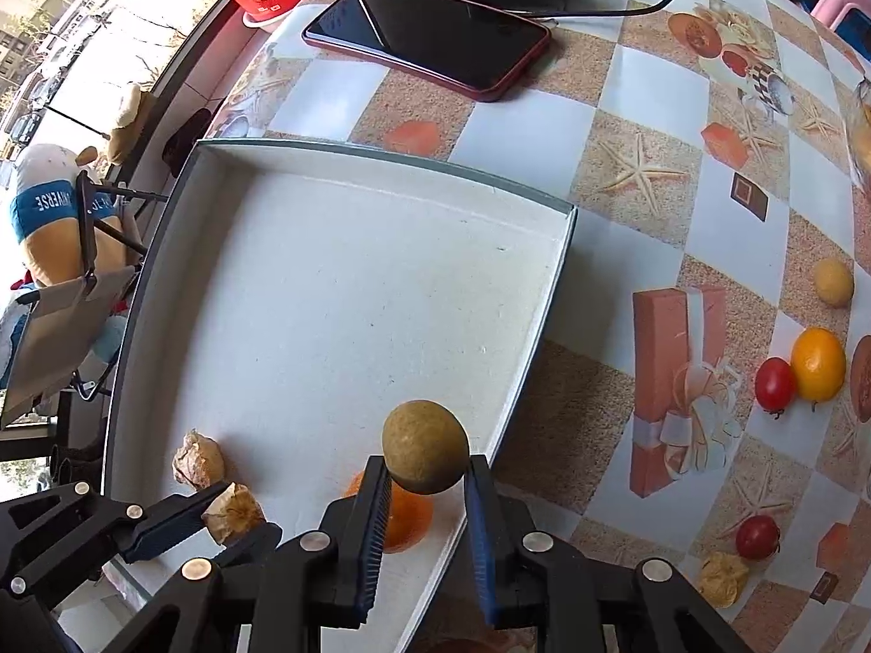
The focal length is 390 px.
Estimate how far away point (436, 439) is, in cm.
10.4
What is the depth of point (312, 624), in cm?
5.9
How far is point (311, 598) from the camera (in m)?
0.064
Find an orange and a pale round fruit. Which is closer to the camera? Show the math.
Orange: at (411, 513), depth: about 14.2 cm
Pale round fruit: at (425, 447), depth: about 10.3 cm
Comparison: 10.3 < 14.2
Closer to the camera: pale round fruit
